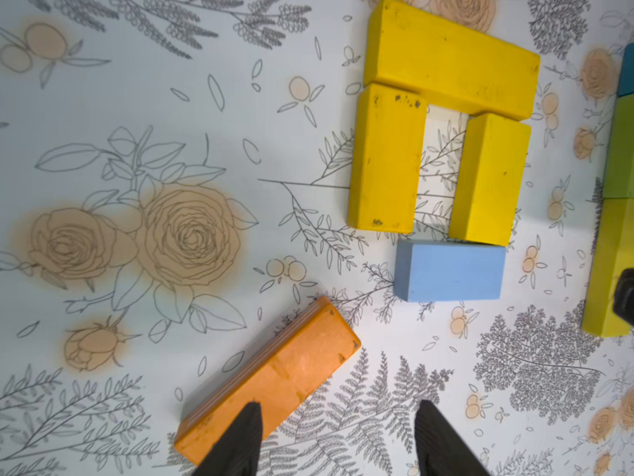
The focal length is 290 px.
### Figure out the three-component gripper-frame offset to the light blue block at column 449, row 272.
To get to the light blue block at column 449, row 272: 2.4 inches to the right, 0.5 inches up and 2.6 inches forward.

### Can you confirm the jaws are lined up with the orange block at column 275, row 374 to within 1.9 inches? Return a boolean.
true

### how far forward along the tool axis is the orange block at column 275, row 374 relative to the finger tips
1.2 inches.

